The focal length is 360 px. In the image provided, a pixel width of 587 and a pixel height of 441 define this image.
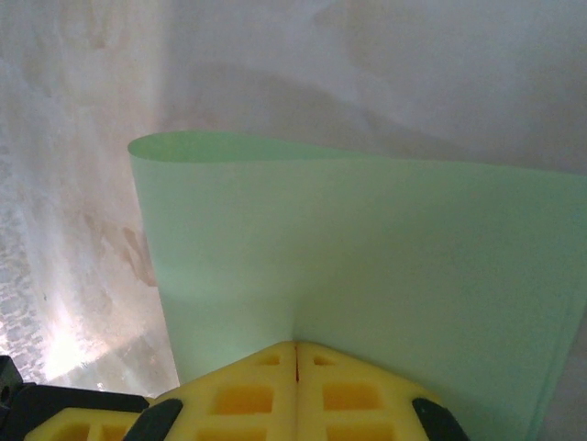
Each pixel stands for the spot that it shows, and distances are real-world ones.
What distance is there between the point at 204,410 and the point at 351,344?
0.111 ft

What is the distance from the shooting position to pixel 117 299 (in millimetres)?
161

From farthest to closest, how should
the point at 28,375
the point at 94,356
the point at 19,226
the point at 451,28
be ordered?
the point at 28,375 → the point at 19,226 → the point at 94,356 → the point at 451,28

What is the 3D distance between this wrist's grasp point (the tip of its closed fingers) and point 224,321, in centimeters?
2.4

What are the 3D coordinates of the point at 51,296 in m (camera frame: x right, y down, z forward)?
(-0.152, 0.045, 0.225)

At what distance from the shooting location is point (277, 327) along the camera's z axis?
92mm

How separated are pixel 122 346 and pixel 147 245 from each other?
68mm

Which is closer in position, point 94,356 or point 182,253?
point 182,253

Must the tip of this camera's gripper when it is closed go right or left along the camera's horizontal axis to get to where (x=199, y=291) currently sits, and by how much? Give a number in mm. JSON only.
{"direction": "left", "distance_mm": 28}

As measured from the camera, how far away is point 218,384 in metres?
0.070

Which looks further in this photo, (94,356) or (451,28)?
(94,356)

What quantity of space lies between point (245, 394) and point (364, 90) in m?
0.063

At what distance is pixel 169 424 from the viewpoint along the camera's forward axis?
0.057m

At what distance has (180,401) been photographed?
0.063m

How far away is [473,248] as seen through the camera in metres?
0.059

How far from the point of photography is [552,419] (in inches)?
2.33

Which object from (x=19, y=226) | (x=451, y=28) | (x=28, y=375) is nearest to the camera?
(x=451, y=28)

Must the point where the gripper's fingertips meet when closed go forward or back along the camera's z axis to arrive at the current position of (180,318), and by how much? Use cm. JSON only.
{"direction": "forward", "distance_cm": 2.7}

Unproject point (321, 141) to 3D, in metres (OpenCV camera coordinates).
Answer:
(0.006, -0.017, 0.076)

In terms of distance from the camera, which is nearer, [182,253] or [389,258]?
[389,258]

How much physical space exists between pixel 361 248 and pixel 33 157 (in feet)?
0.649

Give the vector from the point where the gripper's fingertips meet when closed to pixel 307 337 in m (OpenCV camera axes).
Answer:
(0.003, -0.008, -0.007)

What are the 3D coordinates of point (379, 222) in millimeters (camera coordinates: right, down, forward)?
(16, 0, 68)

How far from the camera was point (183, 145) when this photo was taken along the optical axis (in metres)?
0.101

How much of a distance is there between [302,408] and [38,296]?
0.255 metres

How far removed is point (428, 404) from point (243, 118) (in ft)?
0.237

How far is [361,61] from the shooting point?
6.6 cm
